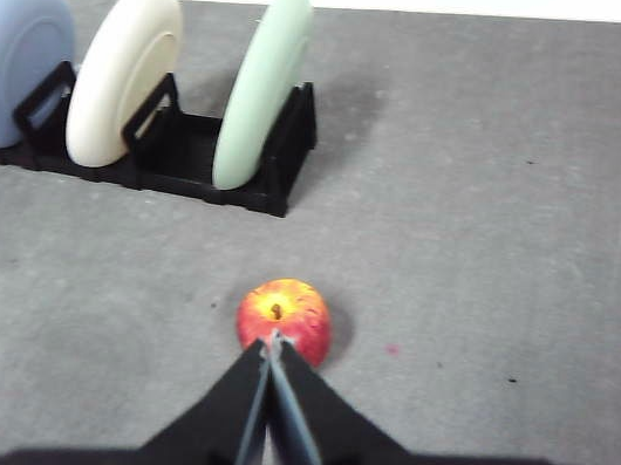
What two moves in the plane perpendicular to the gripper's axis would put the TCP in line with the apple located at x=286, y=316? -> The in-plane displacement from the gripper axis to the apple located at x=286, y=316 amounts to 8 millimetres to the right and 112 millimetres down.
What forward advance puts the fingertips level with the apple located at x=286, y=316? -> The remaining forward travel before the fingers are even with the apple located at x=286, y=316 is 222 millimetres.
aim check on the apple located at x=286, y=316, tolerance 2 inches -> no
